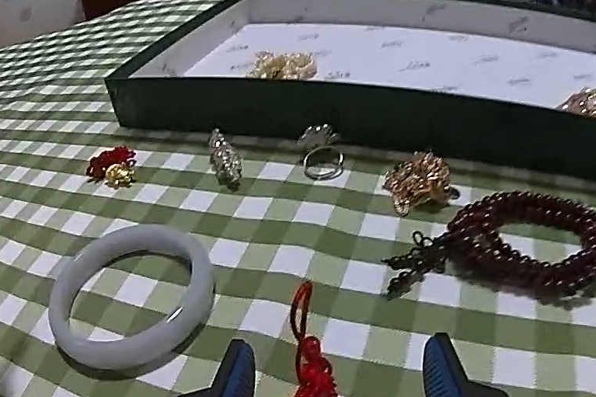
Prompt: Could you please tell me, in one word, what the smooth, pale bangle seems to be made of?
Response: Jade

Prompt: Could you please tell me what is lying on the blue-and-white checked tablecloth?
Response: The tablecloth is green and white

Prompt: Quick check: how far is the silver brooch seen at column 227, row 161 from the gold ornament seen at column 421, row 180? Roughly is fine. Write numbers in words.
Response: nine centimetres

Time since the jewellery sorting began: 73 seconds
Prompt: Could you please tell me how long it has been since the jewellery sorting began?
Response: 73 seconds

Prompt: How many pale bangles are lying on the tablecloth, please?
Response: Just one

